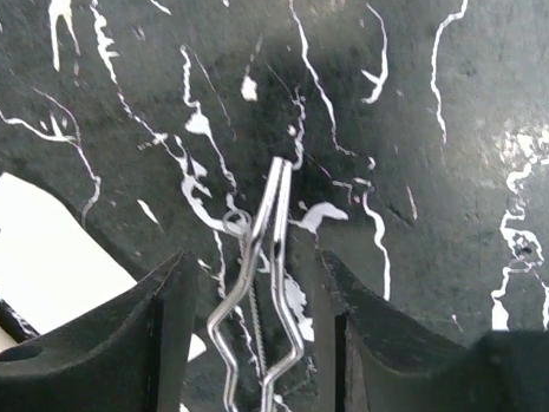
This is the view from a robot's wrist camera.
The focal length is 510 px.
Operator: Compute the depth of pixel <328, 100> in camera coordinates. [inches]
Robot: ~6.1in
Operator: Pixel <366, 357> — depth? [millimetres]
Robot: ~71mm
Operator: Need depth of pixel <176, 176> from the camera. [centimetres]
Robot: ~17.6cm
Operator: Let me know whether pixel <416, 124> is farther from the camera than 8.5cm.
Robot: yep
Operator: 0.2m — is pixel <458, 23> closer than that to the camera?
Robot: yep
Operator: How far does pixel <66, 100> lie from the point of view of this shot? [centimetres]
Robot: ~17.2cm
